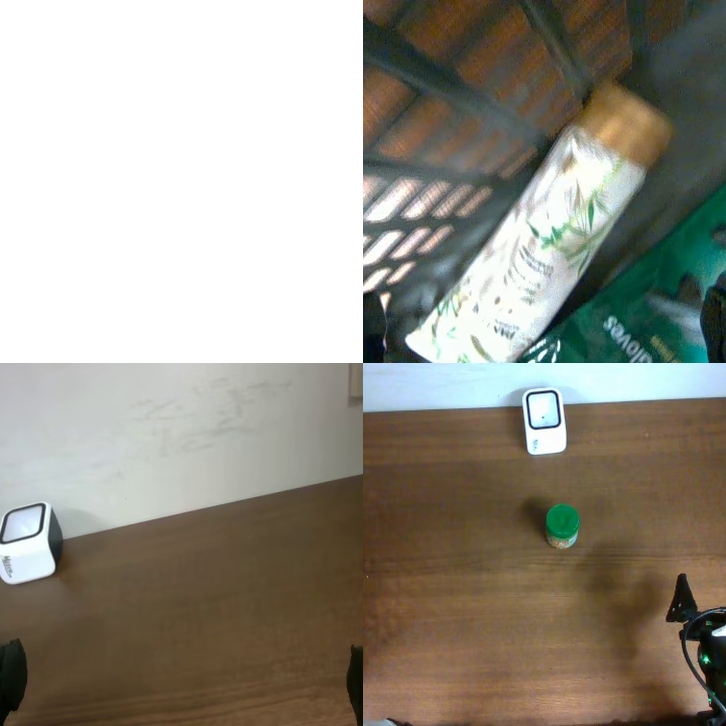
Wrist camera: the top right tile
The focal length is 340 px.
- What's the camera depth reading for the gold cap seen at column 626, row 121? I need it in cm. Digits only.
= 15.8
- How much jaw opening does the gold cap seen at column 626, row 121 require? I need it in cm. Digits only.
= 2.6
- The gold cap seen at column 626, row 121: how long? I need it in cm. Digits only.
= 4.4
